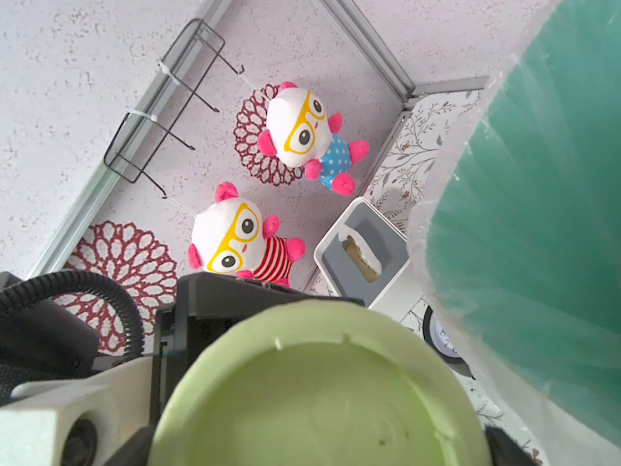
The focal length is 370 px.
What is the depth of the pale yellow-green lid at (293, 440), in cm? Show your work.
Physical size ≈ 6.9 cm
Opposite edges: (154, 440), (485, 440)
Size in pixels = 485 − 154 = 331 px
Distance = focal length × physical size ÷ size in pixels = 370 × 6.9 ÷ 331 = 7.7 cm
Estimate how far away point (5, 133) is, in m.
0.500
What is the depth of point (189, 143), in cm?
61.1
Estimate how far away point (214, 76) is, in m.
0.604
